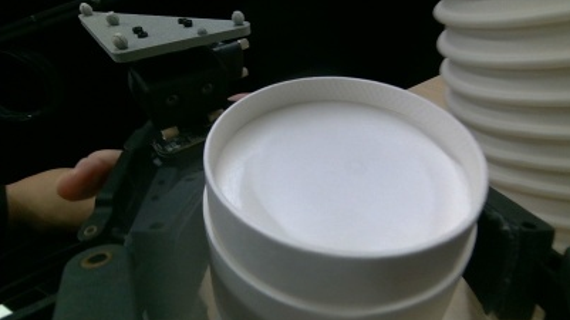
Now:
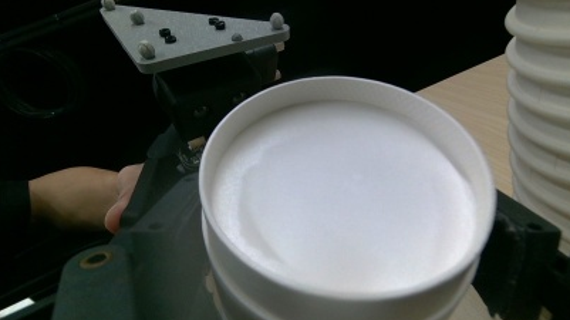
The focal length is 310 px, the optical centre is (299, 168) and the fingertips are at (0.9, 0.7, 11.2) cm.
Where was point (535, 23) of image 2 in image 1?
[461, 10]
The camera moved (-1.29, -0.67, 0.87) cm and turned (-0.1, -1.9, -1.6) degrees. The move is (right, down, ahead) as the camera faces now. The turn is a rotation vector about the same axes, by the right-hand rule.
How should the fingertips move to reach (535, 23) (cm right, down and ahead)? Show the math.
Match in image 1: (461, 10)
Lens distortion: small
Corrected for the turn = (461, 10) rotated by (0.1, 1.9, 1.6) degrees = (479, 11)
Shift in x = 479 - 535 = -56 px
Pixels from centre = 479 - 299 = 180 px
Depth = (focal length * move right - pixels from centre * move ahead) / shift = (310 * (-1.29) - 180 * 0.87) / (-56) = (-399.9 - 156.6) / (-56) = -556.5 / (-56) = 9.9 cm
Right of the camera = (x - centre x) * depth / focal length = (535 - 299) * 9.9 / 310 = 7.5 cm
Down from the camera = (y - centre y) * depth / focal length = (23 - 168) * 9.9 / 310 = -4.6 cm
From the fingertips = (right, down, depth) - fingertips = (7.5, -4.6, 9.9) - (0.9, 0.7, 11.2) = (6.6, -5.3, -1.3) cm
Would the fingertips close on that exact spot? no
